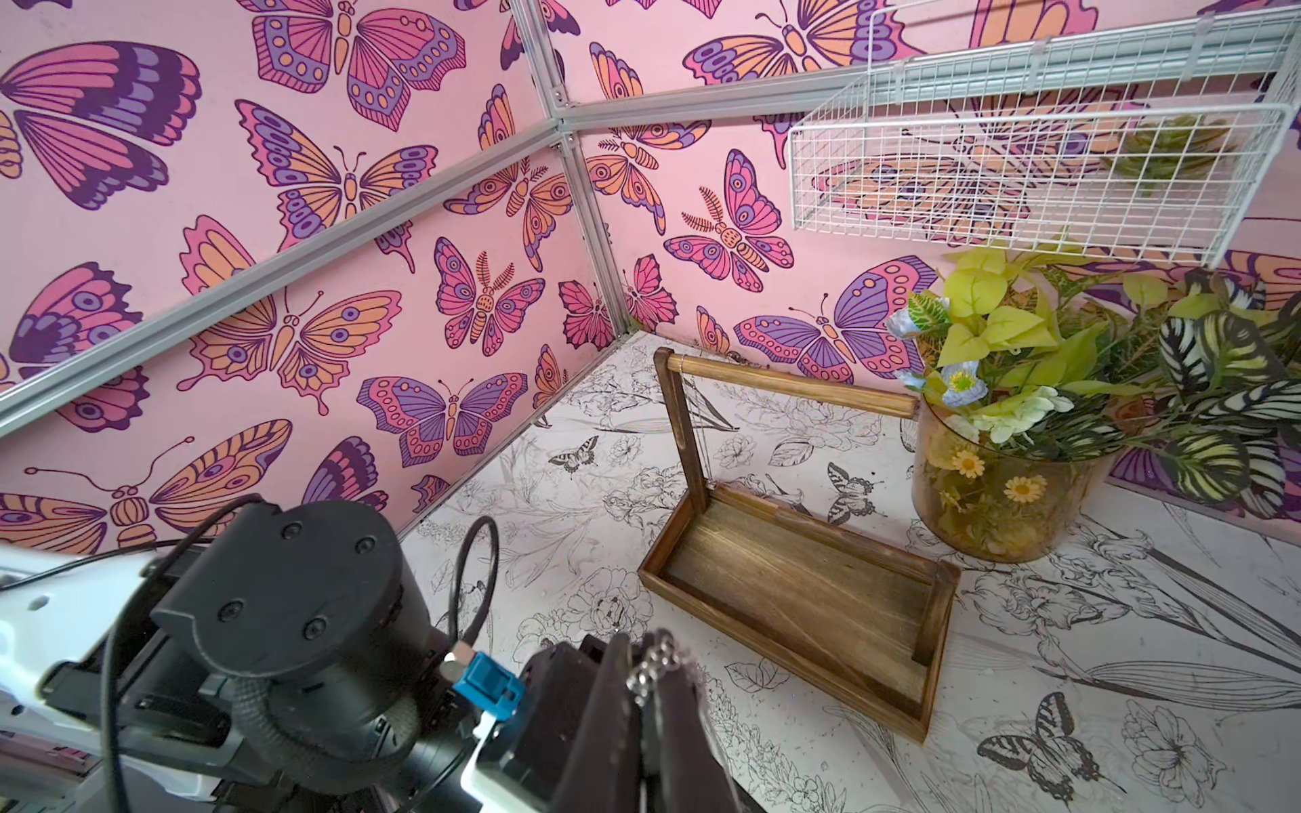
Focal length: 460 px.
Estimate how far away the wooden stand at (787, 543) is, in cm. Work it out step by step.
Physical span ≈ 32.1 cm
Edge pixels: (668, 520), (958, 578)
Span in the image = √((958 − 668)² + (578 − 520)²) = 296 px
Depth = focal length × physical span ÷ span in the image = 460 × 32.1 ÷ 296 = 49.9 cm
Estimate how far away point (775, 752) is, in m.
0.42
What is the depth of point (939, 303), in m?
0.40
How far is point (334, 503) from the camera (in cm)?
17.3
